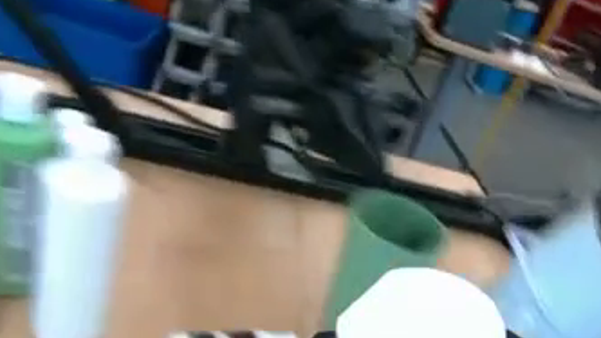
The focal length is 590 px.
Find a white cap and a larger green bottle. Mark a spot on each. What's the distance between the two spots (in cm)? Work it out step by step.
White cap: at (15, 91), depth ≈ 36.5 cm
Larger green bottle: at (15, 143), depth ≈ 36.9 cm
Offset across the image ≈ 3.2 cm
Depth offset = 36.9 - 36.5 = 0.4 cm
Straight-line distance = √(offset across the image² + depth offset²) = √(3.2² + 0.4²) = 3.2 cm
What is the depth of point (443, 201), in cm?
80.1
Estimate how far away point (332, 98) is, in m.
0.471
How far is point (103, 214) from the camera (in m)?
0.362
